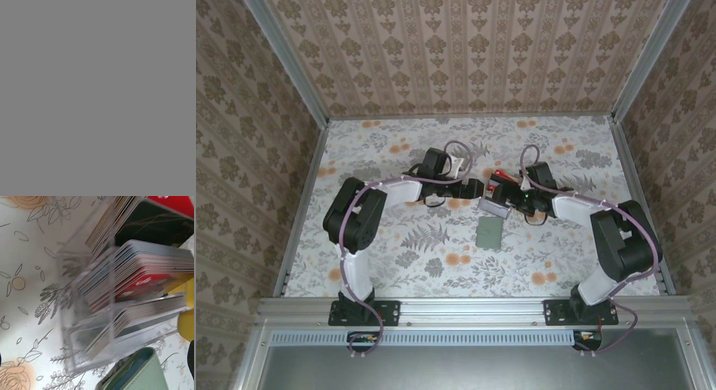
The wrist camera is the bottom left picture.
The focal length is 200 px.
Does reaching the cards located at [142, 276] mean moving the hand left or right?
Easy: right.
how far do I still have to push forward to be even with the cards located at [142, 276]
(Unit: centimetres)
The cards located at [142, 276]: 2.9cm.
